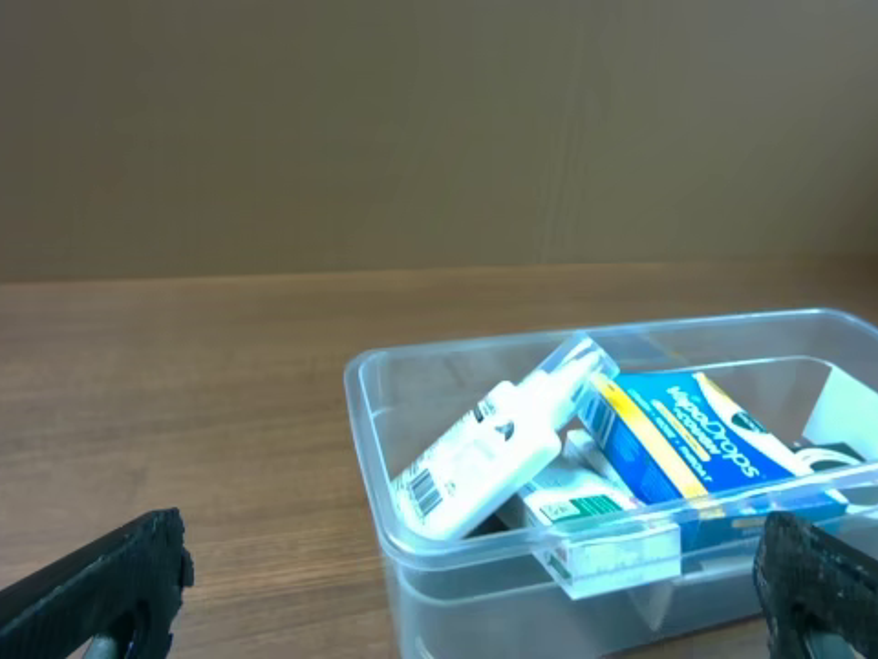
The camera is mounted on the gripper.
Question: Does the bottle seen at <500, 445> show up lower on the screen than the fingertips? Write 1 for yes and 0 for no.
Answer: 0

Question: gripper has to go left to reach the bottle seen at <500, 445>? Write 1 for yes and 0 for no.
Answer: 0

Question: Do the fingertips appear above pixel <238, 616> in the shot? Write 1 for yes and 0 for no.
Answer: 1

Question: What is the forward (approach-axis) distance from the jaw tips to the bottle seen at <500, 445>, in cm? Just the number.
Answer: 15.0

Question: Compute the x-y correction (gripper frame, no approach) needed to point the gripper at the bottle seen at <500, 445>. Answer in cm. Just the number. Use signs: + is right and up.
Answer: 1.1, -9.4

